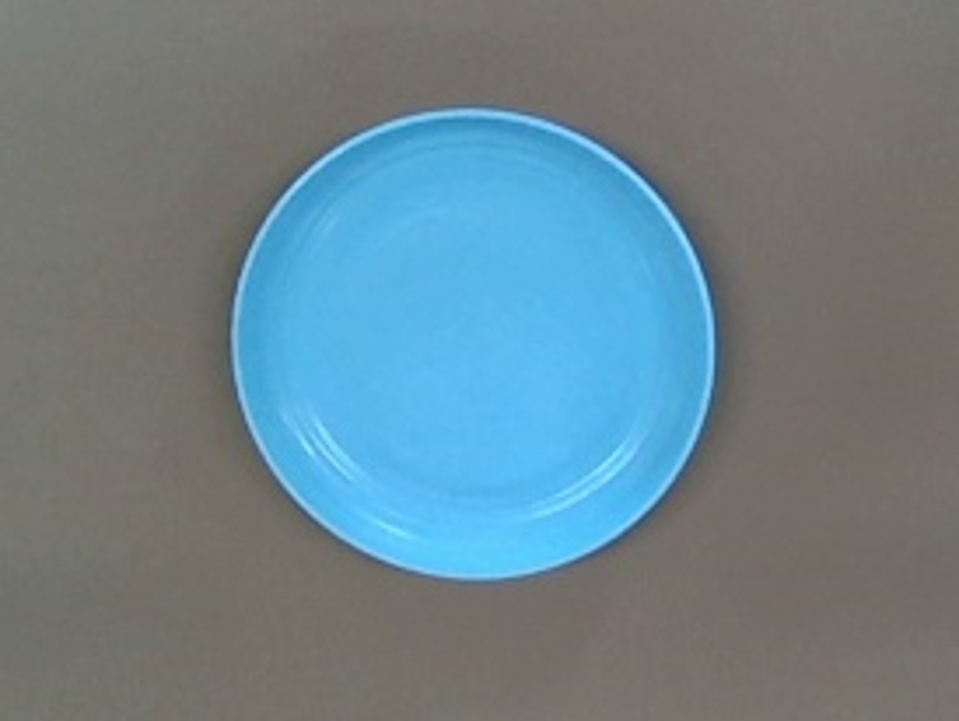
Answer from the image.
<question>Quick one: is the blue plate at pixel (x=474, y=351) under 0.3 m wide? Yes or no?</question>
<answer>Yes.</answer>
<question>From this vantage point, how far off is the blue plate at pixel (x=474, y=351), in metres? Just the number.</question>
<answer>0.575</answer>
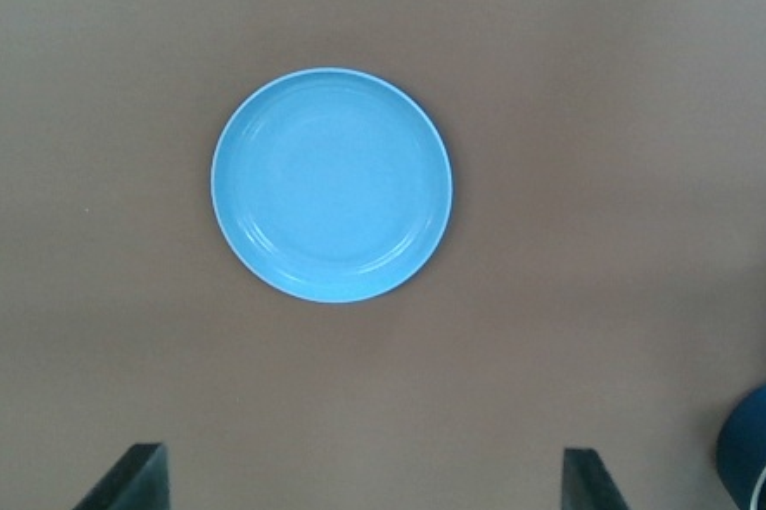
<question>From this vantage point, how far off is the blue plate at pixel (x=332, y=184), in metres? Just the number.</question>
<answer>0.567</answer>
